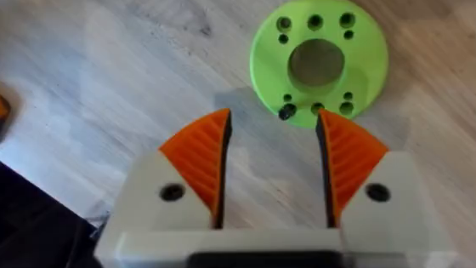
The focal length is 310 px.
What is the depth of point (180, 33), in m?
0.230
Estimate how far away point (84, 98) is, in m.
0.264
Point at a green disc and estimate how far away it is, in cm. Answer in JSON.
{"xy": [319, 19], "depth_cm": 19.9}
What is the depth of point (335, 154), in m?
0.166
